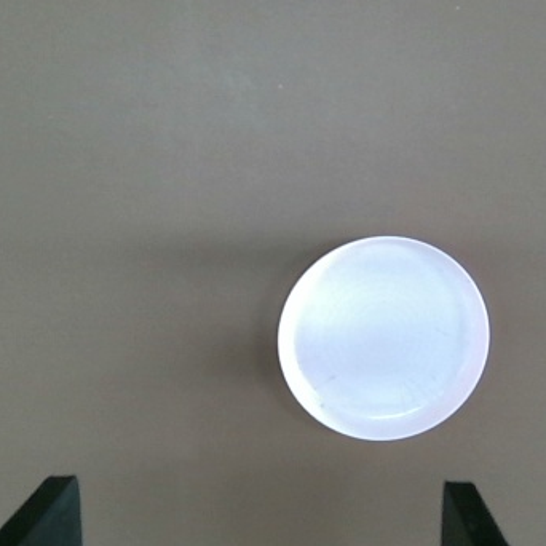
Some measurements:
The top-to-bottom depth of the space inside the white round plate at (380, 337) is 1.1 centimetres.
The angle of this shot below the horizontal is 79 degrees.
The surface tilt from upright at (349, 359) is 89 degrees.
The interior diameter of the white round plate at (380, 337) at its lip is 17.2 centimetres.
